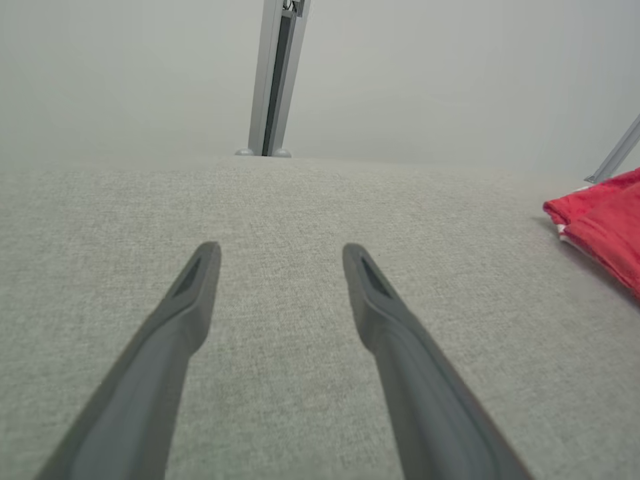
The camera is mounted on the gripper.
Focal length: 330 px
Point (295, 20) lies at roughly 51 centimetres from the camera.
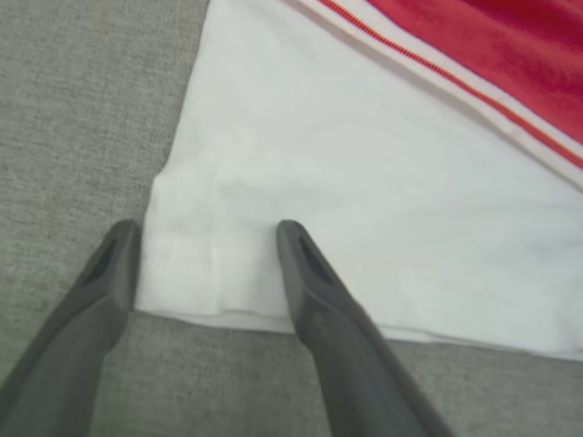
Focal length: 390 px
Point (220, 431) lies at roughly 9 centimetres from the camera.
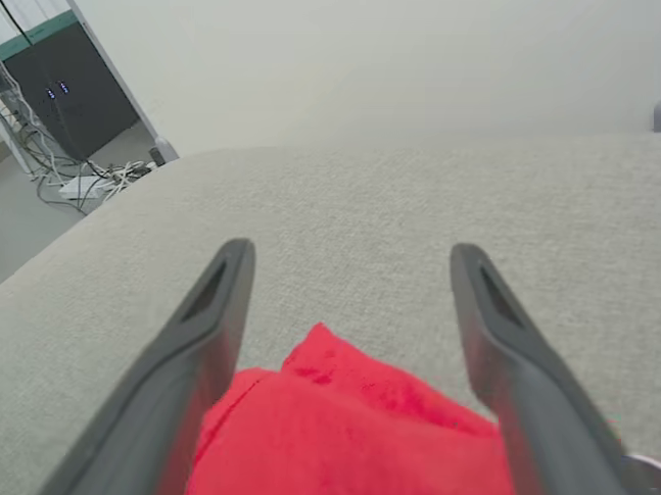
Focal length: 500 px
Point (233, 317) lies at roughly 9 centimetres from the camera.
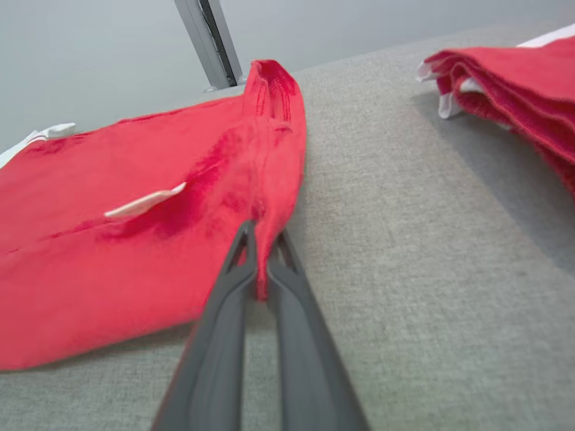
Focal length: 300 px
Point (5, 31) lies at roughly 48 centimetres from the camera.
